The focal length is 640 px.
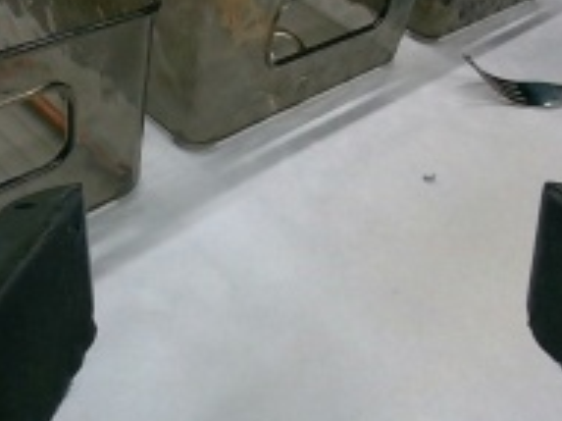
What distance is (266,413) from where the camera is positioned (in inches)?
7.40

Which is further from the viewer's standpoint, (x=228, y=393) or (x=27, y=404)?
(x=228, y=393)

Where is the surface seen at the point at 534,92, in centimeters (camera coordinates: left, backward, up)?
(-13.9, -35.1, 6.5)

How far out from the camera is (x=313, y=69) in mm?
289

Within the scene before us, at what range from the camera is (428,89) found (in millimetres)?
339

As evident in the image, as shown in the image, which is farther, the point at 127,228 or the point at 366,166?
the point at 366,166

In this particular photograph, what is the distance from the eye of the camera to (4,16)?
10.12 inches

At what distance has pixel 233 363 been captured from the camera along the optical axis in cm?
19.7

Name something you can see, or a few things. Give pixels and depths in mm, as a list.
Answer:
- fork [560,92]: 358 mm

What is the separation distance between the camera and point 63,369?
0.297 ft

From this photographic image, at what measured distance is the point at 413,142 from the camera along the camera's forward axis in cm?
30.0

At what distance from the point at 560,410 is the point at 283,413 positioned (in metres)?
0.091

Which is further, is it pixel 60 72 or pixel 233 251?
pixel 233 251

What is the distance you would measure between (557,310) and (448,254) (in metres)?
0.158

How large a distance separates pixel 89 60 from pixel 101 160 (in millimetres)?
43

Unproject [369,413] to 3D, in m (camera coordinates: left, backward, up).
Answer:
(-0.026, -0.195, -0.060)

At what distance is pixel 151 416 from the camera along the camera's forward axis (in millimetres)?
180

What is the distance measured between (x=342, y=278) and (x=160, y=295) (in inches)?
2.58
